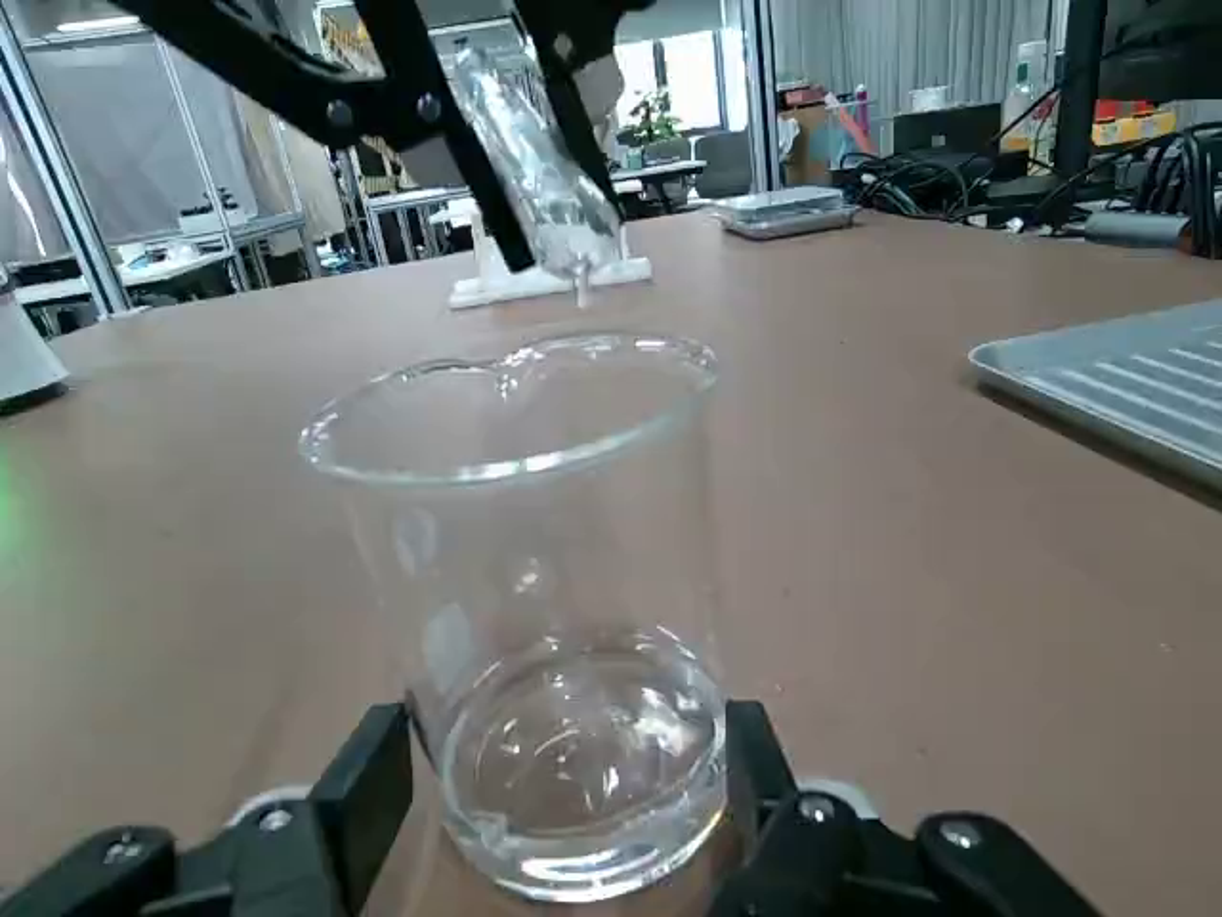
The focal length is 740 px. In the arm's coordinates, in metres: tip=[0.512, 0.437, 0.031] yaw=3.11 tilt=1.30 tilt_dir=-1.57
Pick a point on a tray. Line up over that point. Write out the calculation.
Tray: pixel (1135, 381)
Going straight down, the gripper lands at: (593, 818)
Gap right in the picture: about 0.250 m
Gap up in the picture: about 0.205 m
Picture right, in the arm's axes = (cos(yaw), sin(yaw)) = (cos(3.11), sin(3.11)) = (-1.000, 0.032)
Picture up, in the arm's axes = (-sin(yaw), cos(yaw)) = (-0.032, -1.000)
Move = gap right * picture right + gap up * picture up = 0.250 * (-1.000, 0.032) + 0.205 * (-0.032, -1.000) = (-0.257, -0.197) m
Goal = tip + move = (0.512, 0.437) + (-0.257, -0.197) = (0.255, 0.240) m
Length of the move = sqrt((-0.257)^2 + (-0.197)^2) = 0.324 m
Already lined up (within 0.02 m)? 0.324 >= 0.02, so no
